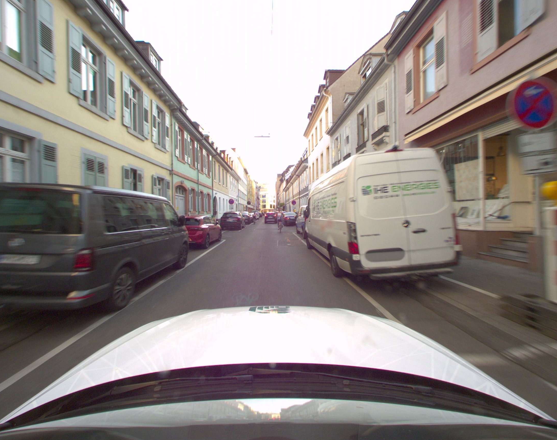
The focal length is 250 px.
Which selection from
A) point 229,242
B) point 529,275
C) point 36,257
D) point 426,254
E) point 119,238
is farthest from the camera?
point 229,242

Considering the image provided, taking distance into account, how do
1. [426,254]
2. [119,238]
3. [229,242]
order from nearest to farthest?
[119,238] → [426,254] → [229,242]

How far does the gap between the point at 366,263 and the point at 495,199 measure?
6.22 meters

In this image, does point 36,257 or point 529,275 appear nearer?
point 36,257

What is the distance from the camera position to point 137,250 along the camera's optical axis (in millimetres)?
4306

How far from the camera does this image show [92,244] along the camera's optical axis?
329 cm

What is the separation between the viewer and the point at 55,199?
3.32 meters

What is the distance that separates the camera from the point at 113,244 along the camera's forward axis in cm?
364

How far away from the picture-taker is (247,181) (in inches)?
2959

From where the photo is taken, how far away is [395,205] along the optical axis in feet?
14.8

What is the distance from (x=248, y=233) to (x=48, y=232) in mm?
14929

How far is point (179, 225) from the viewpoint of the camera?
6.56 metres

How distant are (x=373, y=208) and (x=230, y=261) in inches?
188

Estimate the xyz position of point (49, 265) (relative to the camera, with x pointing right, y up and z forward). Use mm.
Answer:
(-2933, -572, 3072)

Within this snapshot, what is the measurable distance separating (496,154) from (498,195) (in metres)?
1.17

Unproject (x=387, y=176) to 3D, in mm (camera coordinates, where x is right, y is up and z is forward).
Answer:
(1965, 781, 4571)

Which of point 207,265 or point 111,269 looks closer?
point 111,269

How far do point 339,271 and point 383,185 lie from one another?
2129 millimetres

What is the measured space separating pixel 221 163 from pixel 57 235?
2904 cm

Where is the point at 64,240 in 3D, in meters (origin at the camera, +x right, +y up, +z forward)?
(-2.80, -0.26, 3.14)

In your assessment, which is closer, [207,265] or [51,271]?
[51,271]

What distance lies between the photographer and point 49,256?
10.5 ft

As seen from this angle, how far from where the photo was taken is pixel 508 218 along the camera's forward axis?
6.89m
